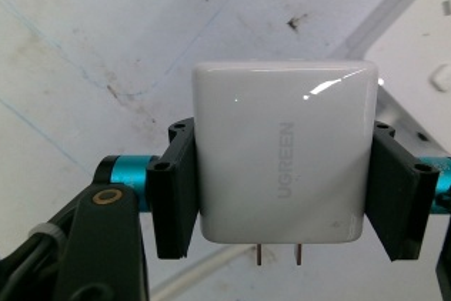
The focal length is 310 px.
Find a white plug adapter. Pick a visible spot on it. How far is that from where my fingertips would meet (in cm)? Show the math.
Where the fingertips would meet: pixel (276, 159), depth ≈ 11.4 cm
White plug adapter: pixel (284, 113), depth ≈ 8.2 cm
Forward = object depth - fingertip depth = 8.2 - 11.4 = -3.2 cm
Right of the fingertips ≈ 0.0 cm
Down from the fingertips ≈ -1.4 cm
Distance = sqrt(forward^2 + right^2 + down^2) = sqrt((-3.2)^2 + 0.0^2 + (-1.4)^2) = 3.5 cm
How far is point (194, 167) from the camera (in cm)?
9.1
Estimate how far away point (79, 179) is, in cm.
21.6
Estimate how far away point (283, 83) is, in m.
0.080
